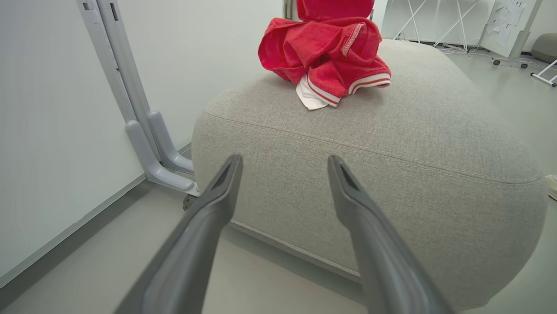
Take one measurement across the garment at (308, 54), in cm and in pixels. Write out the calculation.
Actual size ≈ 19.4 cm
Opposite edges: (263, 66), (381, 37)
Size in the image = √((381 - 263)² + (66 - 37)²) = 122 px
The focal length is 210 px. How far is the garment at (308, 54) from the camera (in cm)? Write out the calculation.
Depth = focal length · actual size / size in the image = 210 · 19.4 / 122 = 33.4 cm
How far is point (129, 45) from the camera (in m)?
0.49
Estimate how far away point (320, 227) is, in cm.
32.2
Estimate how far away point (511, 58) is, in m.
2.10
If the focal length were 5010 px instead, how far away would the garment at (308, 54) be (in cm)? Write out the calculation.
Depth = focal length · actual size / size in the image = 5010 · 19.4 / 122 = 796.7 cm
